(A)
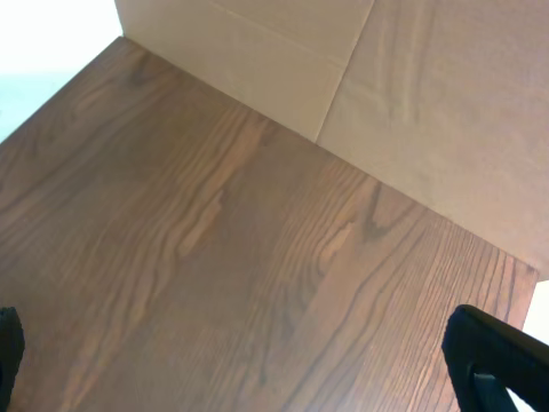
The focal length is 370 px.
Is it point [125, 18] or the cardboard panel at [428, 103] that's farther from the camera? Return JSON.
{"value": "point [125, 18]"}
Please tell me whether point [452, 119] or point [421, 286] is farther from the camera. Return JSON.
{"value": "point [421, 286]"}
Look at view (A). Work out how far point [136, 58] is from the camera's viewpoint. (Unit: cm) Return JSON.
{"value_cm": 64.9}
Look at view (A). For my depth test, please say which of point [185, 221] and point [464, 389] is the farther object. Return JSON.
{"value": "point [185, 221]"}
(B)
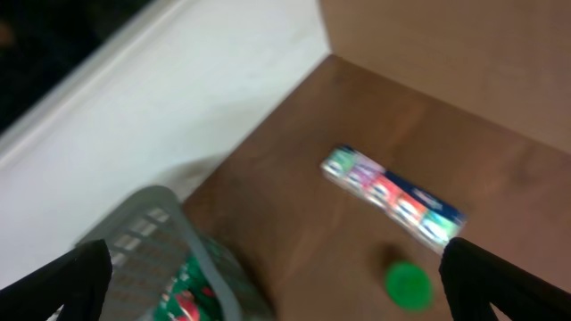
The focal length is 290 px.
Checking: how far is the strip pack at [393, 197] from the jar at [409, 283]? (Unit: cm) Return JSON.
{"value_cm": 15.3}
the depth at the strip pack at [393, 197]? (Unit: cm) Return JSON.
{"value_cm": 53.4}
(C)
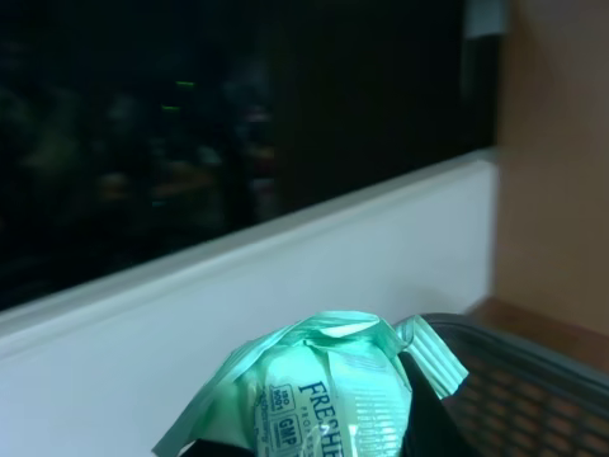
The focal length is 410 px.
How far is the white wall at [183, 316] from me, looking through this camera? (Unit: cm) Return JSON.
{"value_cm": 51.3}
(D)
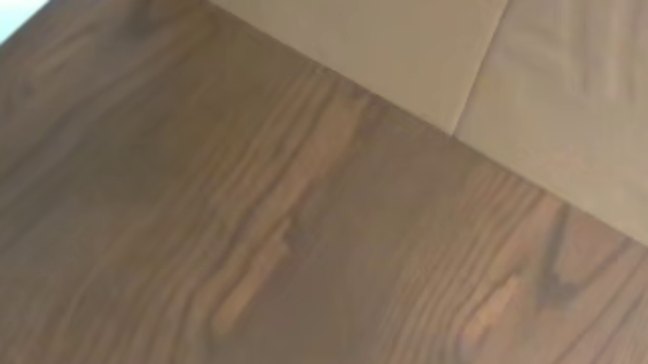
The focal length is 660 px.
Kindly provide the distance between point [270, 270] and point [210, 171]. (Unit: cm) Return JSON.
{"value_cm": 11.0}
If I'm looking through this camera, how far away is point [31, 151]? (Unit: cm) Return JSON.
{"value_cm": 59.6}
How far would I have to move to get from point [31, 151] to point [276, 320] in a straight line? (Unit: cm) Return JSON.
{"value_cm": 27.6}
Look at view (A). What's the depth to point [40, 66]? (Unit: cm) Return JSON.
{"value_cm": 54.9}
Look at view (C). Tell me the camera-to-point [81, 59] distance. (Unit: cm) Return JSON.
{"value_cm": 48.0}
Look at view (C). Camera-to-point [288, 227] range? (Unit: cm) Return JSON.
{"value_cm": 62.9}
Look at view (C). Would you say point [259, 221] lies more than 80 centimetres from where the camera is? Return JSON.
{"value": false}
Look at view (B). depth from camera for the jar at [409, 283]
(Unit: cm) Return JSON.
{"value_cm": 44.0}
